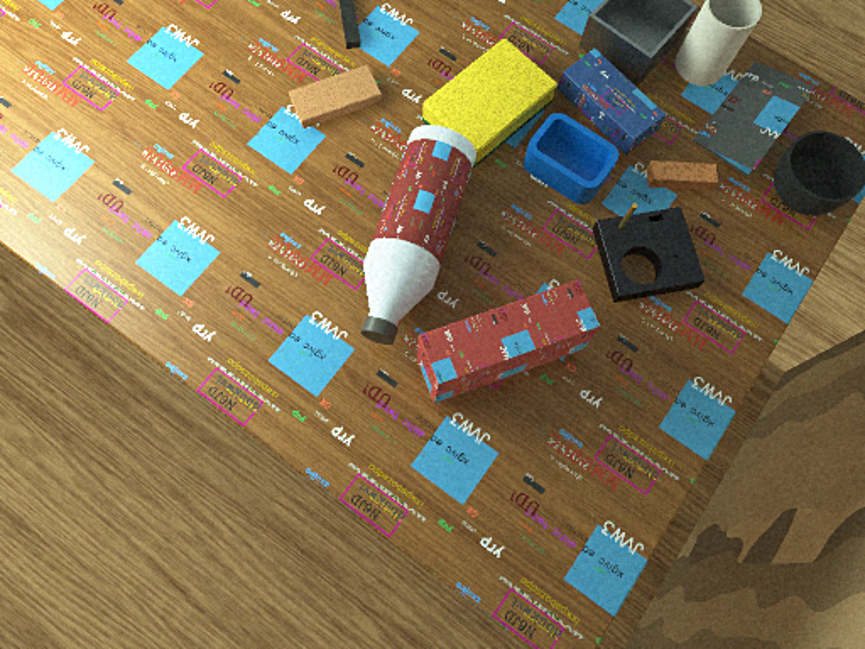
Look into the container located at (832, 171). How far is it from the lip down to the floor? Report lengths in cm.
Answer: About 3.5cm
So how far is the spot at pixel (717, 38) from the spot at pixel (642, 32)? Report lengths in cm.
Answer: About 9.8cm
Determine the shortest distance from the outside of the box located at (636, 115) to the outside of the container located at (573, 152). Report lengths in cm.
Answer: About 2.2cm
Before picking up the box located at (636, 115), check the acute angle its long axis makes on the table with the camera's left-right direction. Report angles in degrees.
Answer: About 49 deg
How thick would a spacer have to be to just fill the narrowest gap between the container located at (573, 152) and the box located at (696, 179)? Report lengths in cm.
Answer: About 3.7cm
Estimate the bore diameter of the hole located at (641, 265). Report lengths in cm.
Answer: About 3.8cm
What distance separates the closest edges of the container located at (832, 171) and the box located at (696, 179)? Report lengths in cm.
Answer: About 6.0cm
